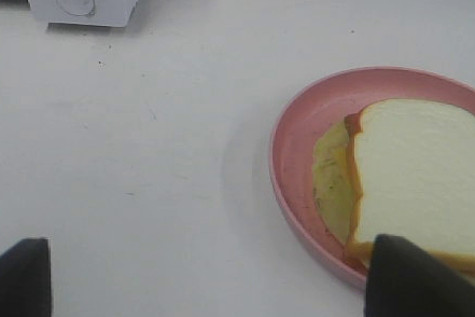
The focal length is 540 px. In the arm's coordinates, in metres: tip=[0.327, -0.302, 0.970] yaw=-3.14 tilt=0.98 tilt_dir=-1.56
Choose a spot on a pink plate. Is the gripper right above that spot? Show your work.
Pink plate: pixel (295, 140)
Where the gripper would land: below the picture
Offset right in the picture ≈ 0.076 m
Offset up in the picture ≈ 0.206 m
Picture right, in the arm's axes = (cos(yaw), sin(yaw)) = (cos(-3.14), sin(-3.14)) = (-1.000, -0.002)
Picture up, in the arm's axes = (-sin(yaw), cos(yaw)) = (0.002, -1.000)
Move = offset right × picture right + offset up × picture up = 0.076 × (-1.000, -0.002) + 0.206 × (0.002, -1.000) = (-0.076, -0.206) m
Goal = tip + move = (0.327, -0.302) + (-0.076, -0.206) = (0.251, -0.508) m
Distance to move = √((-0.076)² + (-0.206)²) = 0.220 m
Lined up (within 0.02 m)? 0.220 ≥ 0.02, so no
